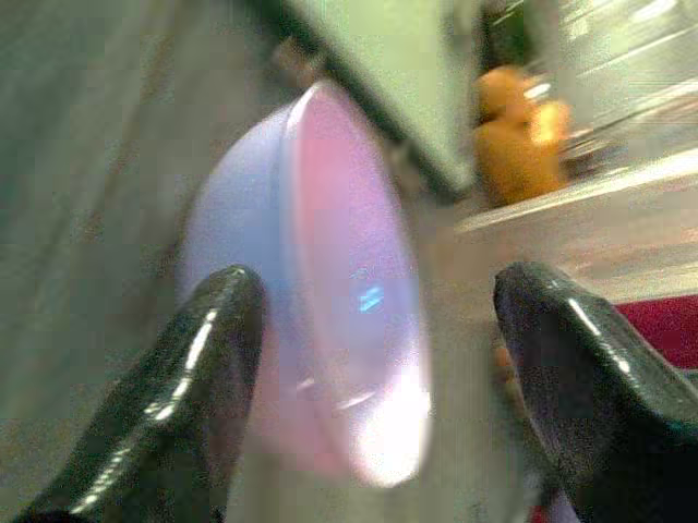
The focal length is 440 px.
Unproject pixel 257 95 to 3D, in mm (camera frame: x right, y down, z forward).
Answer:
(-44, -79, 217)

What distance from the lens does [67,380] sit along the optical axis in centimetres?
13.1

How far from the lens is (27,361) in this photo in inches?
4.93

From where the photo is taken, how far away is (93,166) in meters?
0.15

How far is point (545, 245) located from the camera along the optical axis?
0.920 feet

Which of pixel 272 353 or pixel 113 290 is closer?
pixel 272 353

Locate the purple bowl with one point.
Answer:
[327,316]

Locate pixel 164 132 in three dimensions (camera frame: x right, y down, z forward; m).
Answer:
(-0.072, -0.049, 0.174)

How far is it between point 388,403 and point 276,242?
115mm

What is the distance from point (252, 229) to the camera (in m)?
0.11

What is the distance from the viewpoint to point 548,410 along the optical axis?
3.11 inches

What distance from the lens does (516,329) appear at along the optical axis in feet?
0.30

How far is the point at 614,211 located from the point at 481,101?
7.78 inches

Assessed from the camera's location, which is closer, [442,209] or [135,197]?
[135,197]

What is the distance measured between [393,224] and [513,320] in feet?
0.43

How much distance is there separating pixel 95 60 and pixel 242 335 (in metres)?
0.14

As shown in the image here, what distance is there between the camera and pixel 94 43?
16.0 cm
